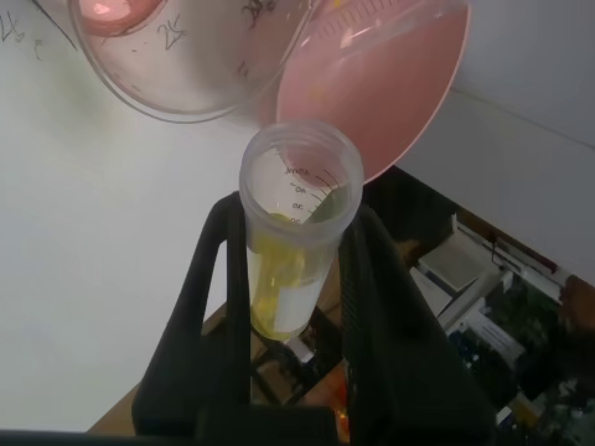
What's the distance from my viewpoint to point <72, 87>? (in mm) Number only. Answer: 201
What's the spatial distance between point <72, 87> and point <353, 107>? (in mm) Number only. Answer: 195
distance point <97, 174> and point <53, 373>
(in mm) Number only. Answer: 187
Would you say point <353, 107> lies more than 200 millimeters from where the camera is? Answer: Yes.
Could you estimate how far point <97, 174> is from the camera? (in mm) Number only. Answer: 237
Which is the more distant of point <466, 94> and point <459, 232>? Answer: point <459, 232>
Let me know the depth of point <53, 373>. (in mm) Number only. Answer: 309
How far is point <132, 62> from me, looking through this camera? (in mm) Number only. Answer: 213
